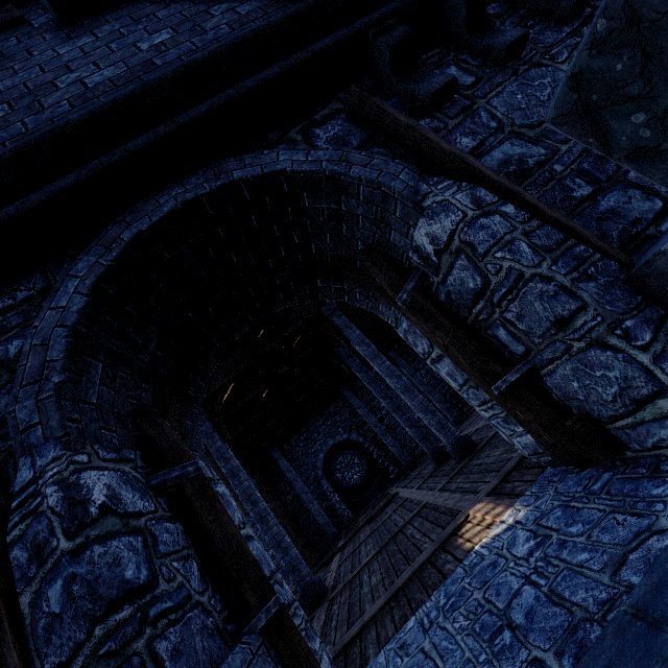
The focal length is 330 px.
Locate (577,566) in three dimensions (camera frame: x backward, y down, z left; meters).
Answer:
(-2.01, 1.40, -1.47)

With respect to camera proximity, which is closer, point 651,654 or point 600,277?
point 651,654

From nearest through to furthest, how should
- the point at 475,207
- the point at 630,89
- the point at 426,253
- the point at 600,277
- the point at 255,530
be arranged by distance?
the point at 630,89
the point at 600,277
the point at 475,207
the point at 426,253
the point at 255,530

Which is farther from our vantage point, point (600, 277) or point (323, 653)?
point (323, 653)

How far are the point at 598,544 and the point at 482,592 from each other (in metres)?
1.01

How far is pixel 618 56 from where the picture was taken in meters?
1.62

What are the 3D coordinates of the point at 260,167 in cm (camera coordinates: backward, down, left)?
(-277, -138, 61)

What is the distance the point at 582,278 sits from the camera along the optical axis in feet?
6.64

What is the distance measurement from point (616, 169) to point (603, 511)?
2555mm

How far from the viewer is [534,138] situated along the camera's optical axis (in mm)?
2830

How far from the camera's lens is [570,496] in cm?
275

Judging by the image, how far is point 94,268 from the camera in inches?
96.1

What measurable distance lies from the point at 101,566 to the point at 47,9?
190 inches

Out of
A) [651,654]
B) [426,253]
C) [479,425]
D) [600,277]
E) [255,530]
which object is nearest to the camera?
[651,654]

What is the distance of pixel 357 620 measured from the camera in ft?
14.4

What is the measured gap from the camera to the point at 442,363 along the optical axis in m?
3.93

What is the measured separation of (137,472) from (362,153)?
2997 millimetres

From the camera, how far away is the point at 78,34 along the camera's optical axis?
10.1 ft

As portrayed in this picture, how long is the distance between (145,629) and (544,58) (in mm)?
5309

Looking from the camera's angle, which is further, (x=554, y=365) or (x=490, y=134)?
(x=490, y=134)

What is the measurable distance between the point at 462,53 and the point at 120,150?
3377mm

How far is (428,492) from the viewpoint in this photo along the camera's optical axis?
7.86 meters

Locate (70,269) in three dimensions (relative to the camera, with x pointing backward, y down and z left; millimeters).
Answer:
(-2451, -471, 1934)
